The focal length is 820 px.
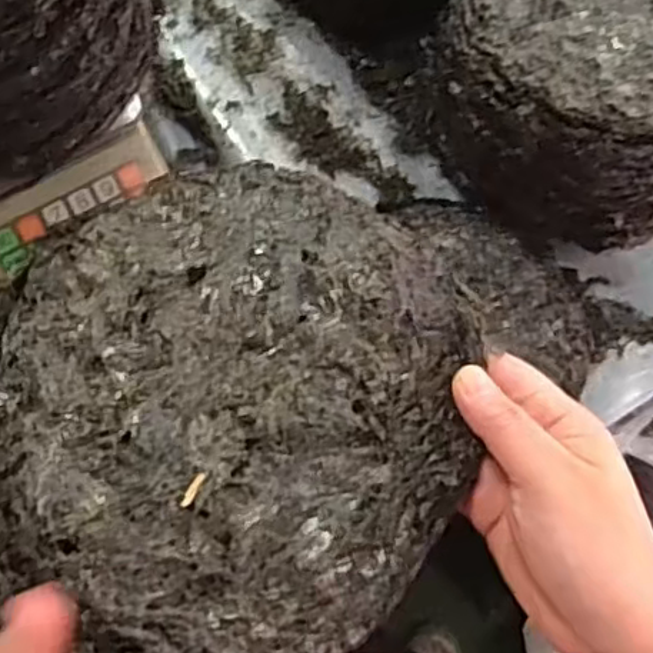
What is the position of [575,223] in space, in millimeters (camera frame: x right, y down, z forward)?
(167, -72, 566)

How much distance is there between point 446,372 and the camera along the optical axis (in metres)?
0.37

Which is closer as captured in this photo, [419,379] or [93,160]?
[419,379]

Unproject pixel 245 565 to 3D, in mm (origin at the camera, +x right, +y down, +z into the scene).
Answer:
(-32, 90, 322)

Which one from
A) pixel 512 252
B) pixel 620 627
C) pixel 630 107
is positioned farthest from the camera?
pixel 512 252

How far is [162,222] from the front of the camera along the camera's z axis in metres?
0.35

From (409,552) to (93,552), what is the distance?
130 millimetres

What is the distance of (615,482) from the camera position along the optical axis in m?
0.33

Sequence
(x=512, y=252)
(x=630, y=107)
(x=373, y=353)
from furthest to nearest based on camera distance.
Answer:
(x=512, y=252), (x=630, y=107), (x=373, y=353)

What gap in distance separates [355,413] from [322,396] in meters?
0.02

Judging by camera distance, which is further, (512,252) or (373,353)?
(512,252)

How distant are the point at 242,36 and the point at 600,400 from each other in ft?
1.24

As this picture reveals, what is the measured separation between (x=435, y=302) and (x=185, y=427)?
123mm

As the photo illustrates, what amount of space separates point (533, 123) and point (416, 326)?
201 mm

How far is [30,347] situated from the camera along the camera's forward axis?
1.051ft

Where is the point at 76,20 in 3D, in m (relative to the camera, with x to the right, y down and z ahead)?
(-0.123, -0.150, 0.379)

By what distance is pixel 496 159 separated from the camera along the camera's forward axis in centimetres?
53.7

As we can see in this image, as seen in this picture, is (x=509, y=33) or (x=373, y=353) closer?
(x=373, y=353)

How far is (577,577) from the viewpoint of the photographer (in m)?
0.32

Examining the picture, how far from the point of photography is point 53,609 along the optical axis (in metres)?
0.28

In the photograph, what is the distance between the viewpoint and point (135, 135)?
1.688ft

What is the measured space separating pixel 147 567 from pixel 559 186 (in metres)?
0.36

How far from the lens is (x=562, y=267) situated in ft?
1.96
